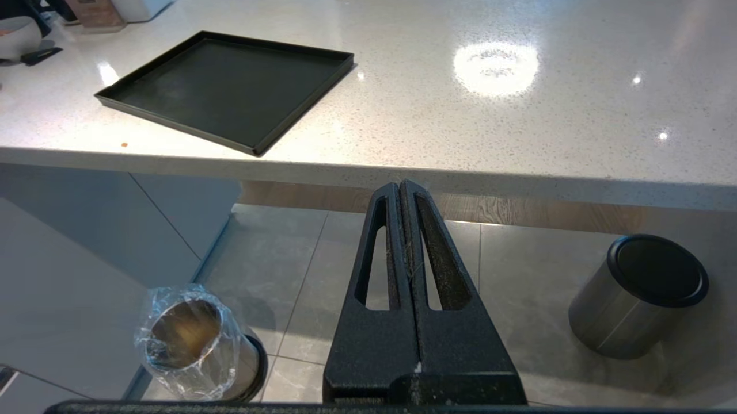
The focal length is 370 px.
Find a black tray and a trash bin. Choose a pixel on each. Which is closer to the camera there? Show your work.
Black tray: at (228, 88), depth ~ 54.8 cm
Trash bin: at (648, 283), depth ~ 79.9 cm
Compare the depths: 54.8 < 79.9
Closer: black tray
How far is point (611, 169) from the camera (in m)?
0.36
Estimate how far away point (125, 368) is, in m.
0.98
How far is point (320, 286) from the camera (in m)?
1.20
